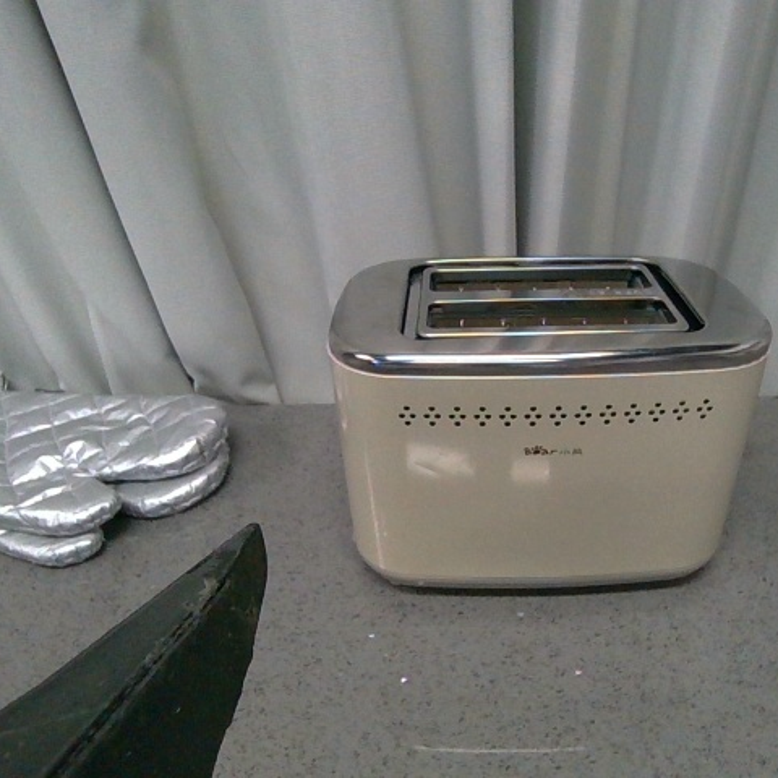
Question: Sideways adjustment for the toaster located at (547, 412)?
Answer: right 3.4cm

Question: How far in front of the end effector tip, along its axis, is the toaster located at (547, 412)?
Answer: about 21.8cm

